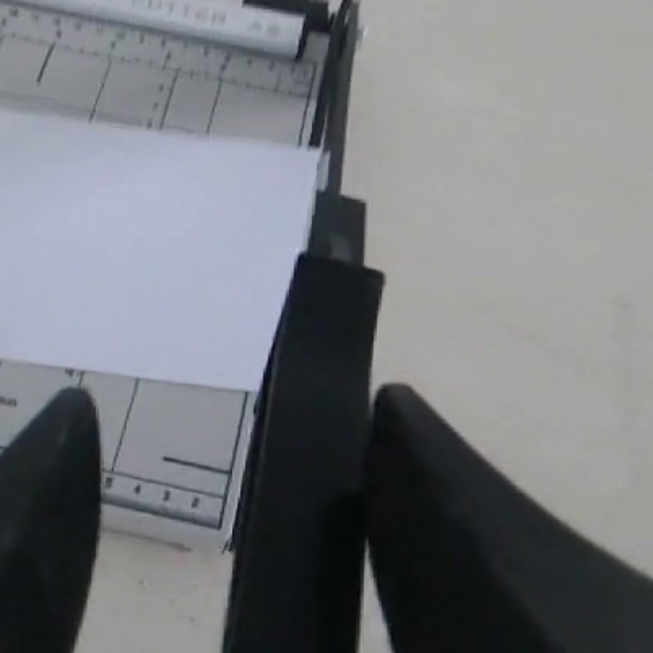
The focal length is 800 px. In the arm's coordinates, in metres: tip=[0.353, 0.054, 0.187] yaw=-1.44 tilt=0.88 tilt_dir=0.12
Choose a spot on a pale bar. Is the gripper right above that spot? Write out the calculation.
Pale bar: pixel (124, 0)
Where the gripper would land: (209, 589)
Offset right in the image ≈ -0.048 m
Offset up in the image ≈ 0.253 m
Image right, in the arm's axes = (cos(yaw), sin(yaw)) = (cos(-1.44), sin(-1.44)) = (0.130, -0.991)
Image up, in the arm's axes = (-sin(yaw), cos(yaw)) = (0.991, 0.130)
Move = offset right * image right + offset up * image up = -0.048 * (0.130, -0.991) + 0.253 * (0.991, 0.130) = (0.244, 0.080) m
Goal = tip + move = (0.353, 0.054) + (0.244, 0.080) = (0.597, 0.134) m
Length of the move = sqrt(0.244^2 + 0.080^2) = 0.257 m
Lined up (within 0.02 m)? 0.257 >= 0.02, so no
